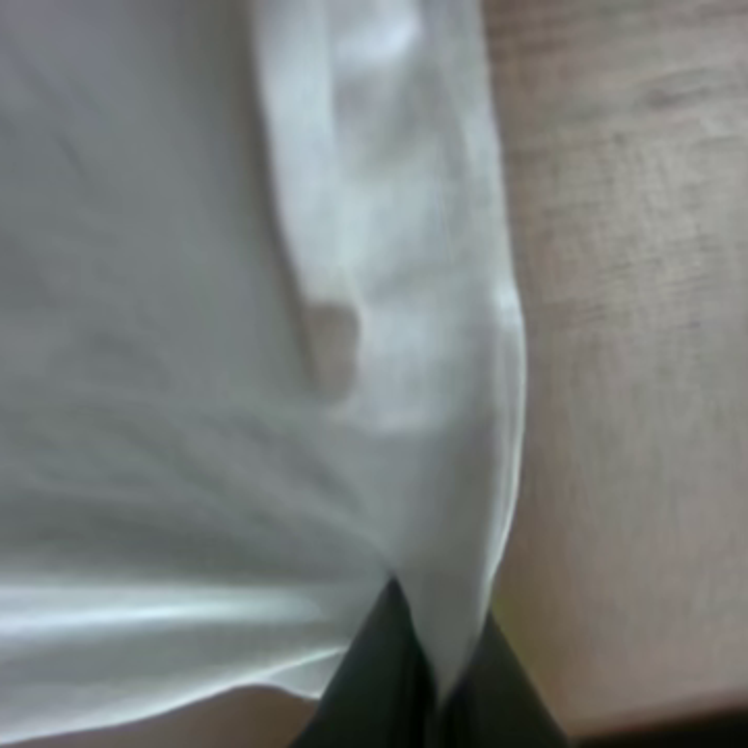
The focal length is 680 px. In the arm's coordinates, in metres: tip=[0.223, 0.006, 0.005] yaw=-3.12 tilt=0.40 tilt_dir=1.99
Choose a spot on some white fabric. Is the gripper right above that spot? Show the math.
White fabric: at (131, 429)
Going straight down, the gripper lands at: (413, 538)
Offset right in the picture ≈ -0.034 m
Offset up in the picture ≈ 0.029 m
Picture right, in the arm's axes = (cos(yaw), sin(yaw)) = (cos(-3.12), sin(-3.12)) = (-1.000, -0.022)
Picture up, in the arm's axes = (-sin(yaw), cos(yaw)) = (0.022, -1.000)
Move = offset right × picture right + offset up × picture up = -0.034 × (-1.000, -0.022) + 0.029 × (0.022, -1.000) = (0.035, -0.028) m
Target = tip + move = (0.223, 0.006) + (0.035, -0.028) = (0.258, -0.022) m
Length of the move = √(0.035² + (-0.028)²) = 0.045 m
Lined up (within 0.02 m)? 0.045 ≥ 0.02, so no
